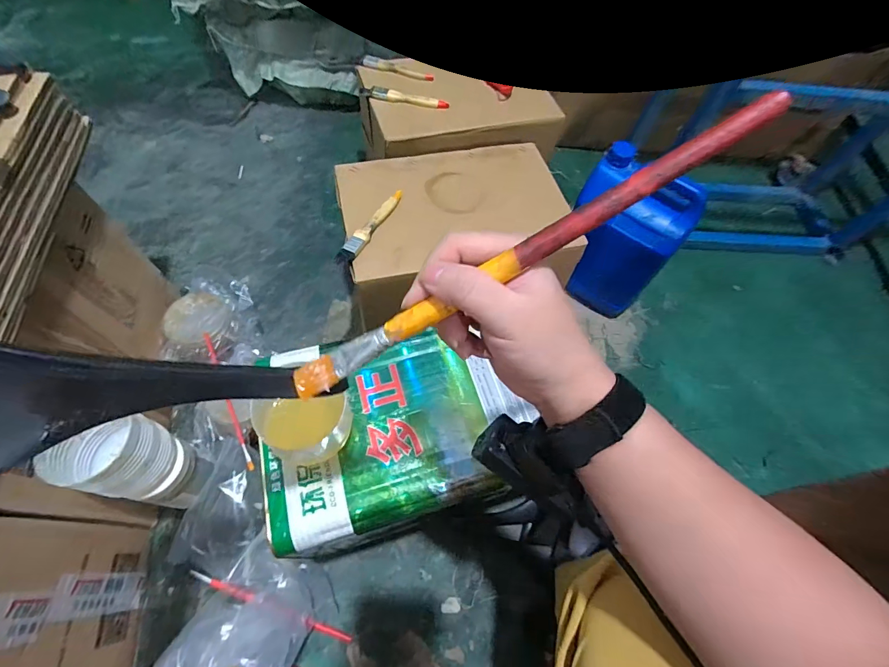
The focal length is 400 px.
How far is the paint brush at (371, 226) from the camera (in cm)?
58.7
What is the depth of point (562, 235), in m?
0.21
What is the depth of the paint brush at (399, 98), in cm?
74.6
